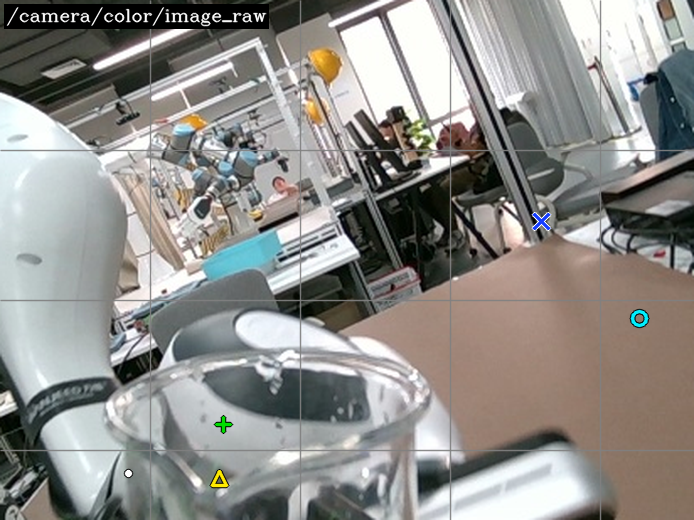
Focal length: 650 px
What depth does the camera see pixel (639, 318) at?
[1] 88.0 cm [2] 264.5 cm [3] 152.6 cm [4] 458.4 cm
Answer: [1] 88.0 cm
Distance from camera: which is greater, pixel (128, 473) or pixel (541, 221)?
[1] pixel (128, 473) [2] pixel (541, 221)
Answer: [2] pixel (541, 221)
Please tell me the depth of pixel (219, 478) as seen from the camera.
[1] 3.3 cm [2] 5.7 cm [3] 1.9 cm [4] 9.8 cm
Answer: [4] 9.8 cm
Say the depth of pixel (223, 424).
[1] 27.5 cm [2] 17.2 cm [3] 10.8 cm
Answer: [3] 10.8 cm
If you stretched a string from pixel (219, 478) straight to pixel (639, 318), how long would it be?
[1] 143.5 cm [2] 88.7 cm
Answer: [2] 88.7 cm
